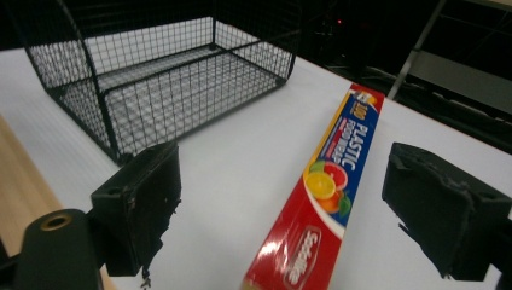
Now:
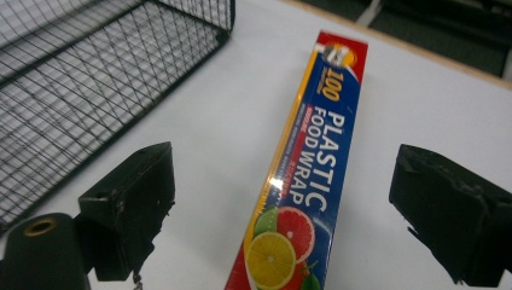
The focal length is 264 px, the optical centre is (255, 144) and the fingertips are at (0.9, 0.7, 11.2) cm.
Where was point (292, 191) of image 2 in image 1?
[333, 156]
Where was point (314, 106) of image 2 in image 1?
[348, 119]
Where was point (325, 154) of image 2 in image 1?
[354, 143]
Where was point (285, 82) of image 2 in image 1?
[323, 114]
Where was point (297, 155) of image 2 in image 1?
[337, 140]
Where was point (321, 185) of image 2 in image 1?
[352, 157]
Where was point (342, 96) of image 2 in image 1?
[366, 117]
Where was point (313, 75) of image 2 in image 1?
[347, 104]
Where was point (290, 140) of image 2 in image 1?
[332, 132]
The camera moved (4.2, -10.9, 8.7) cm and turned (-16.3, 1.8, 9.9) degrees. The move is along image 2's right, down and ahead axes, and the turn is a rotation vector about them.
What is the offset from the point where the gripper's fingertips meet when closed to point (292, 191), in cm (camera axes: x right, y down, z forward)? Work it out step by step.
In image 1: (333, 156)
Lens distortion: small
With the camera's turn undone = (333, 156) rotated by (16.3, -1.8, -9.9) degrees = (321, 67)
Shift in y = 67 - 191 = -124 px
Pixels from centre = 67 - 144 = -77 px
Depth = (focal length × move down - pixels from centre × move ahead) / shift = (264 × (-10.9) - (-77) × 8.7) / (-124) = (-2877.6 - (-669.9)) / (-124) = -2207.7 / (-124) = 17.8 cm
Right of the camera = (x - centre x) × depth / focal length = (292 - 255) × 17.8 / 264 = 2.5 cm
Down from the camera = (y - centre y) × depth / focal length = (191 - 144) × 17.8 / 264 = 3.2 cm
Offset = (right, down, depth) - fingertips = (2.5, 3.2, 17.8) - (0.9, 0.7, 11.2) = (1.6, 2.5, 6.6) cm
Between the fingers? no
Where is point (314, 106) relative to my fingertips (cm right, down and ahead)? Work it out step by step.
In image 1: (348, 119)
Lens distortion: small
With the camera's turn undone = (348, 119) rotated by (16.3, -1.8, -9.9) degrees = (333, 23)
Shift in y = 23 - 106 = -83 px
Pixels from centre = 23 - 144 = -121 px
Depth = (focal length × move down - pixels from centre × move ahead) / shift = (264 × (-10.9) - (-121) × 8.7) / (-83) = (-2877.6 - (-1052.7)) / (-83) = -1824.9 / (-83) = 22.0 cm
Right of the camera = (x - centre x) × depth / focal length = (314 - 255) × 22.0 / 264 = 4.9 cm
Down from the camera = (y - centre y) × depth / focal length = (106 - 144) × 22.0 / 264 = -3.2 cm
Offset = (right, down, depth) - fingertips = (4.9, -3.2, 22.0) - (0.9, 0.7, 11.2) = (4.0, -3.9, 10.8) cm
Between the fingers? no
